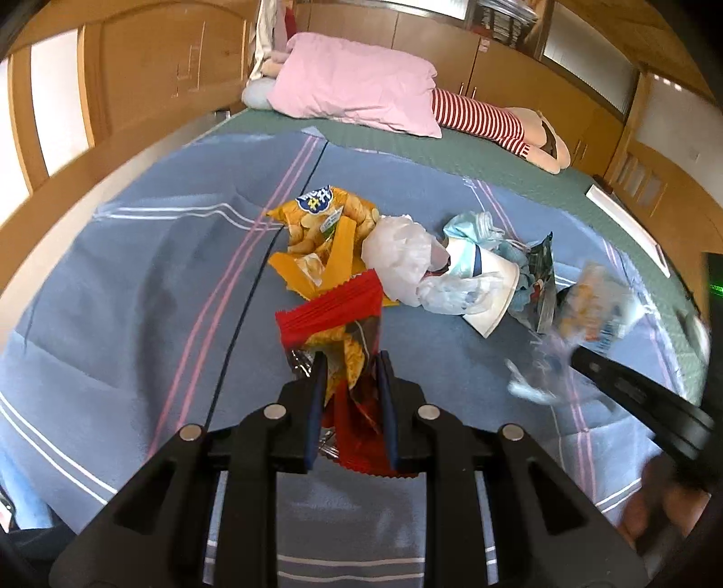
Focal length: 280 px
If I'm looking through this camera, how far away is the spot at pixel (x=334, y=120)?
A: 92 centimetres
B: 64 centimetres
B

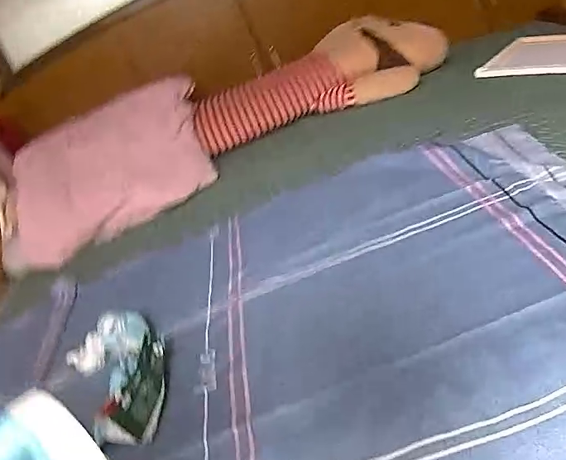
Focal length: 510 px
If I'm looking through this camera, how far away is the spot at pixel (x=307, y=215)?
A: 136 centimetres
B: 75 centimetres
B

